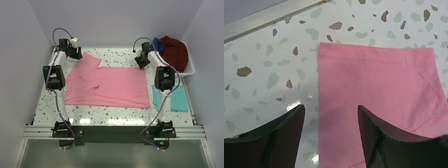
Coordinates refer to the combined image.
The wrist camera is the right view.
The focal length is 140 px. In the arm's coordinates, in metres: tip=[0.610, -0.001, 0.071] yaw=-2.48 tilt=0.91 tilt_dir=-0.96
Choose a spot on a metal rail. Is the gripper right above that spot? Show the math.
Metal rail: at (270, 15)
Going straight down, the gripper lands at: (329, 104)
Offset right in the image ≈ -0.089 m
Offset up in the image ≈ 0.129 m
Image right, in the arm's axes = (cos(yaw), sin(yaw)) = (cos(-2.48), sin(-2.48)) = (-0.789, -0.614)
Image up, in the arm's axes = (-sin(yaw), cos(yaw)) = (0.614, -0.789)
Move = offset right × image right + offset up × image up = -0.089 × (-0.789, -0.614) + 0.129 × (0.614, -0.789) = (0.149, -0.047) m
New position = tip + move = (0.610, -0.001) + (0.149, -0.047) = (0.759, -0.048) m
Length of the move = √(0.149² + (-0.047)²) = 0.156 m
Lined up (within 0.02 m)? 0.156 ≥ 0.02, so no
